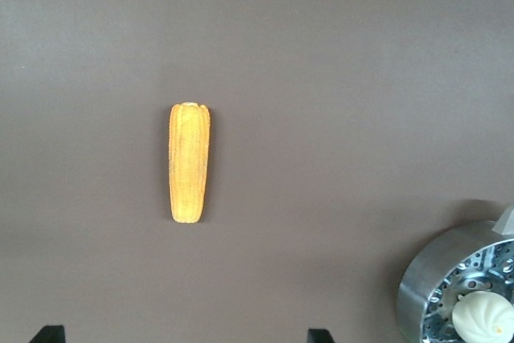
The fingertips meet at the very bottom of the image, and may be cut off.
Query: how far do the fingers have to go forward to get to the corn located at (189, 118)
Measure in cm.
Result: 35.3
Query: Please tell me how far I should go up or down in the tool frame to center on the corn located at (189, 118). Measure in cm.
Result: up: 10.5
